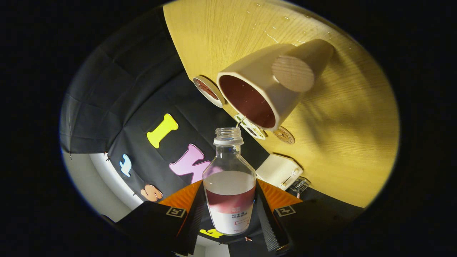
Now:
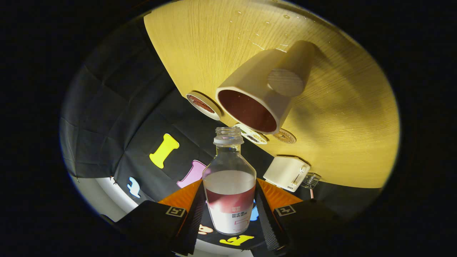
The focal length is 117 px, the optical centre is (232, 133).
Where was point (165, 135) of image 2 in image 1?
[166, 115]
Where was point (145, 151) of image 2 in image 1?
[144, 128]
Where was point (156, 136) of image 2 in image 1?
[157, 115]
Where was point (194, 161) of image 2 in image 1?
[190, 145]
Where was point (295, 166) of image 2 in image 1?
[288, 168]
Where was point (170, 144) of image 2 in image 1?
[170, 125]
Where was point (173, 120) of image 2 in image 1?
[176, 101]
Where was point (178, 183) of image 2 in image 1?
[171, 165]
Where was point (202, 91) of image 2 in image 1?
[209, 77]
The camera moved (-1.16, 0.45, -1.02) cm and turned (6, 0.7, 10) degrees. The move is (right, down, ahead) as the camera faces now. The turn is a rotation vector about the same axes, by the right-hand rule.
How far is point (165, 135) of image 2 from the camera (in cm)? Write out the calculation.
In image 1: (166, 115)
Lens distortion: too large to triangulate
Estimated depth ≈ 78.5 cm
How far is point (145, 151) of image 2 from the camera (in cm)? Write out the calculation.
In image 1: (144, 128)
Lens distortion: too large to triangulate
Estimated depth ≈ 76.1 cm
